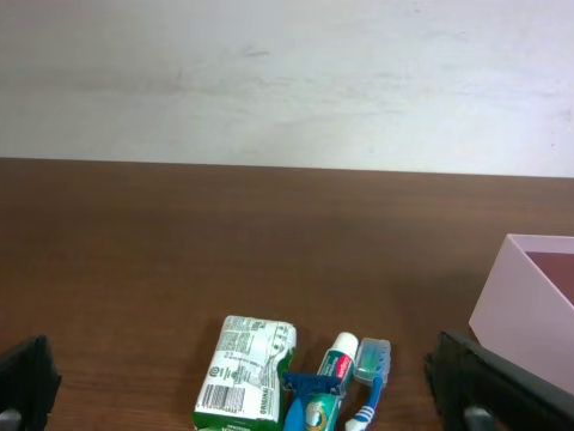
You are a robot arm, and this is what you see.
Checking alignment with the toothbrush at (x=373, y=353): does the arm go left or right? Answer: right
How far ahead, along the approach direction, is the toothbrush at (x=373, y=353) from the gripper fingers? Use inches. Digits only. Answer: 5.6
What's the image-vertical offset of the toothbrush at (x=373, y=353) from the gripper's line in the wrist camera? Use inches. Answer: down by 5.7
